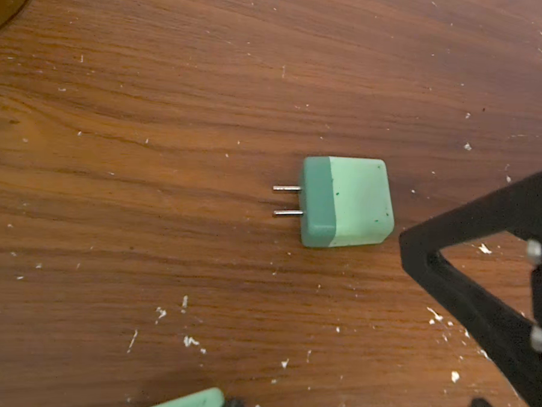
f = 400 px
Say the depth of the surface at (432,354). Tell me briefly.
In this image, the depth of the surface at (432,354) is roughly 20.6 centimetres.
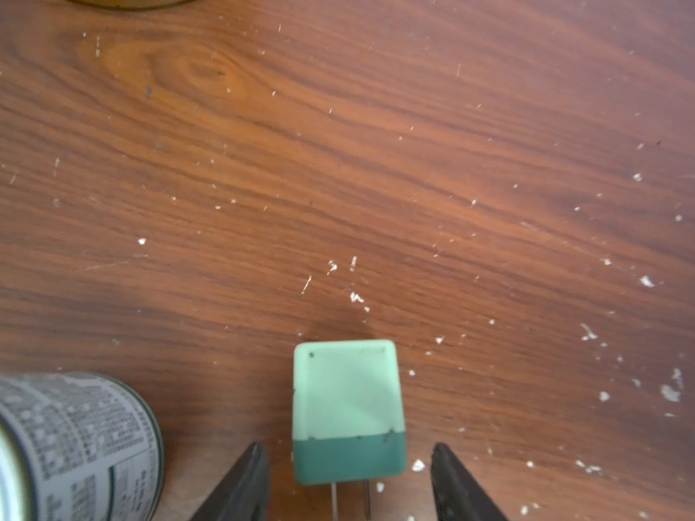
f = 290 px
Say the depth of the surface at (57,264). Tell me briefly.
In this image, the depth of the surface at (57,264) is roughly 12.7 centimetres.
